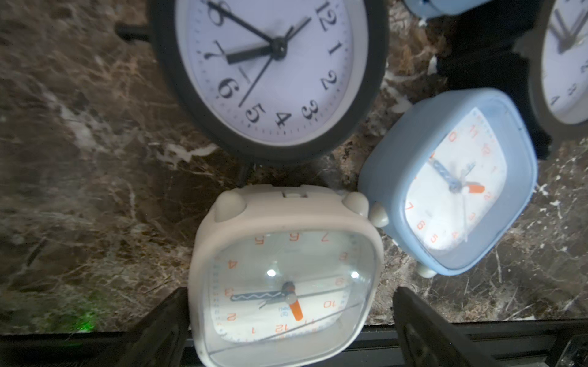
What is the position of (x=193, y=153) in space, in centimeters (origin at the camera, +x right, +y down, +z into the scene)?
(-5.3, -1.5, 11.1)

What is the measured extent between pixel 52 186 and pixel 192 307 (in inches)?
3.57

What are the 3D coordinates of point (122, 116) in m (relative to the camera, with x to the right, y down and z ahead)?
(-0.081, -0.030, 0.099)

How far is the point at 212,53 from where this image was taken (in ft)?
0.23

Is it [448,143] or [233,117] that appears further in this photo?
[448,143]

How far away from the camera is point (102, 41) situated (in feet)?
0.30

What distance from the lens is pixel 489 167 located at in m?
0.13

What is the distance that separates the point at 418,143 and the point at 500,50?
6.2 cm

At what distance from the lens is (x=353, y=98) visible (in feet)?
0.28

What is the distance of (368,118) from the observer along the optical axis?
13.1cm

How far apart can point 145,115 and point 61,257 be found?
0.271 feet

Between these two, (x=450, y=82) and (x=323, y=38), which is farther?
(x=450, y=82)

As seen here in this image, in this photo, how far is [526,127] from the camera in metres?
0.11

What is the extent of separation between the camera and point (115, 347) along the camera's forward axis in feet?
0.20

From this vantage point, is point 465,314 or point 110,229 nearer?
point 110,229

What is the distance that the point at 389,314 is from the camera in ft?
0.58

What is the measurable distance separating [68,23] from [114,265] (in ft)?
0.36
